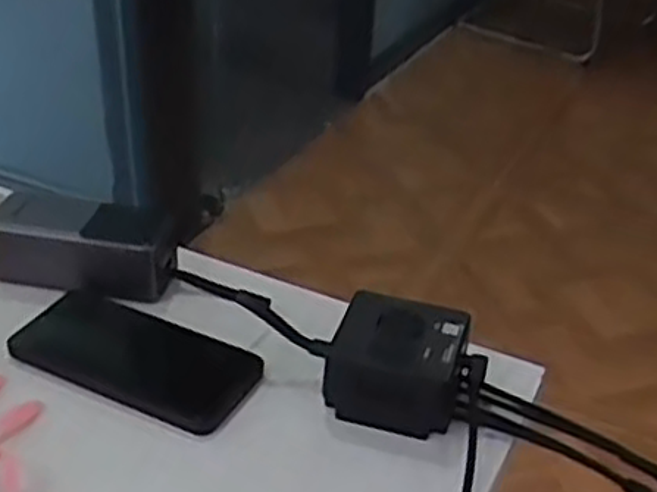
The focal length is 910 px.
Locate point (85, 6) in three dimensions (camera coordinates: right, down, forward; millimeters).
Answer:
(-450, -443, 1706)

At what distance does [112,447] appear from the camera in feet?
1.740

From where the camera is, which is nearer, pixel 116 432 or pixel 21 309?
pixel 116 432

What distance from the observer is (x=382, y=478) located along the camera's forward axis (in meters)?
0.527

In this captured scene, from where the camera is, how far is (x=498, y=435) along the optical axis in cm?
56.2

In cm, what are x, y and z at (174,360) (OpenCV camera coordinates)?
(-10.2, 7.6, 60.1)

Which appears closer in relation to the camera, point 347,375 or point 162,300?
point 347,375

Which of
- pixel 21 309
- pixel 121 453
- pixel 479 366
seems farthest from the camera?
pixel 21 309

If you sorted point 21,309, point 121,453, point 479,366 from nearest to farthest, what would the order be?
point 121,453
point 479,366
point 21,309

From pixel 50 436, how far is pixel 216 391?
10.5 centimetres

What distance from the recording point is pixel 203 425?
556 mm

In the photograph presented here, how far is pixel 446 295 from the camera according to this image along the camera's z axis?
1.957 meters

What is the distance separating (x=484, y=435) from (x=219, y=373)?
0.174 m

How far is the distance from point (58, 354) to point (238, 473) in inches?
5.99

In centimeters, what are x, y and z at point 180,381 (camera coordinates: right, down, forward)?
(-9.6, 8.7, 58.2)

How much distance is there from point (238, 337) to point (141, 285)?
0.092m

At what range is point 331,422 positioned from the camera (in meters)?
0.562

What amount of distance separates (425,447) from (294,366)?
4.08 inches

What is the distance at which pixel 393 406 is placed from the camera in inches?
21.77

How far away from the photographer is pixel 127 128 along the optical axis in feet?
5.974

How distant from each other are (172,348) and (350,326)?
127 millimetres

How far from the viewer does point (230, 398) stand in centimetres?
57.9

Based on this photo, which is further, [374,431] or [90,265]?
[90,265]
